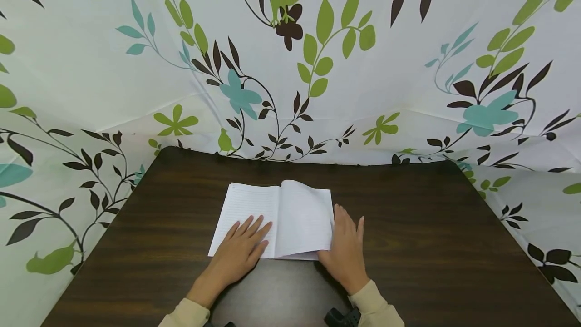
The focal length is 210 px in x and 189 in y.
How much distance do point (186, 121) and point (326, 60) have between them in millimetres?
375

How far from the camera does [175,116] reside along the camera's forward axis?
1.629ft

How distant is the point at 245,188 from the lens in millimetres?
574

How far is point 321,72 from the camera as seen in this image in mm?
370

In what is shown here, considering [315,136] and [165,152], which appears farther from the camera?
[165,152]

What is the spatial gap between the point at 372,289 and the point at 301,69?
1.477 ft

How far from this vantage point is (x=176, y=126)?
0.515 meters

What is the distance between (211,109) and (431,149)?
0.617m

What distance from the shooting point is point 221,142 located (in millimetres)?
634

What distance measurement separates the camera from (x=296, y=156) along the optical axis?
0.608m

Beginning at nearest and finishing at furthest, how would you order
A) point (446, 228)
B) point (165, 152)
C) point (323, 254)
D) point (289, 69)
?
point (289, 69), point (323, 254), point (446, 228), point (165, 152)

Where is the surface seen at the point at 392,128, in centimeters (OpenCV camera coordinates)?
(26.4, -10.5, 55.5)

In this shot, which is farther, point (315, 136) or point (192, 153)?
point (192, 153)

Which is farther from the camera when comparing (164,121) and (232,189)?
(232,189)

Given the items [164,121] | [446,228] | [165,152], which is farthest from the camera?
[165,152]

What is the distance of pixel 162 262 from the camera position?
16.84 inches

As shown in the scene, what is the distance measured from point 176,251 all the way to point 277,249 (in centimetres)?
21.8

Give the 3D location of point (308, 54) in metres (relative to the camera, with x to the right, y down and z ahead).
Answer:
(0.025, -0.200, 0.344)

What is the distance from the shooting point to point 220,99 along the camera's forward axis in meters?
0.498

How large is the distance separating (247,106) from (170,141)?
35.3cm

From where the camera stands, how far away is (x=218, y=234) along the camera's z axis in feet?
1.596

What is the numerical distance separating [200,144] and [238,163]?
132 mm

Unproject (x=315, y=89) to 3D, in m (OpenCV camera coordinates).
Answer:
(0.043, -0.157, 0.396)
